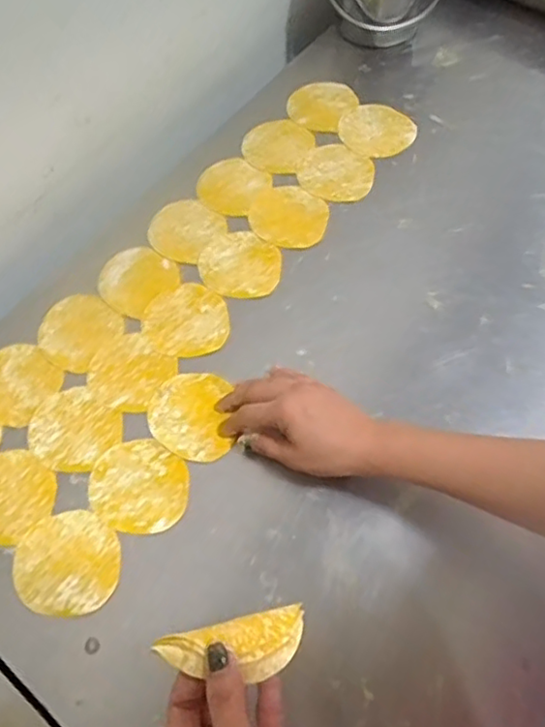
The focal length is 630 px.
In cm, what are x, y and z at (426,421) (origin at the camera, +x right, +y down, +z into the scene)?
(13.3, 5.0, 55.1)

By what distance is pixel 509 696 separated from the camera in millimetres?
469

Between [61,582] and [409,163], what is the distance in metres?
0.536

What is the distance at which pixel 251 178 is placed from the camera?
68.9cm

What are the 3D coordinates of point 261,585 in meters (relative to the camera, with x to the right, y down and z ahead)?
(-0.008, 0.174, 0.508)

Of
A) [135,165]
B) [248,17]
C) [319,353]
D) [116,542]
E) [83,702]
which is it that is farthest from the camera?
[248,17]

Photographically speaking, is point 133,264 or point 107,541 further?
point 133,264

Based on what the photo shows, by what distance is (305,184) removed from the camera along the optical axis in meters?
0.682

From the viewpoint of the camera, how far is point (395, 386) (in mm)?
574

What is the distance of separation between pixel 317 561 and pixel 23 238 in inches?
17.40

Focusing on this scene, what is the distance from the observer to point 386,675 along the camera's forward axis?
0.473 m

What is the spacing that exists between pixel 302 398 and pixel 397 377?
0.117 m

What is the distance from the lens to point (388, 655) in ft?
1.573

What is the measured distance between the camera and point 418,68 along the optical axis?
759mm

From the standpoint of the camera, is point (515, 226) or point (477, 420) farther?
point (515, 226)

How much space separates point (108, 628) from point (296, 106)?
0.581 m

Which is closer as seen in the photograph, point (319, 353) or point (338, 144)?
point (319, 353)

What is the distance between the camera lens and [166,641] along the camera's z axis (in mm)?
354

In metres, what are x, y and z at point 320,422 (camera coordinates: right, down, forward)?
(0.037, 0.045, 0.492)

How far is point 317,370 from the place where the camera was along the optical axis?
590 millimetres

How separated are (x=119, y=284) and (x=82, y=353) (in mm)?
80

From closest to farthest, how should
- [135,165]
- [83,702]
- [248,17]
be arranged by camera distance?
[83,702] → [135,165] → [248,17]

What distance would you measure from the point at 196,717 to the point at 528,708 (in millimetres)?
254
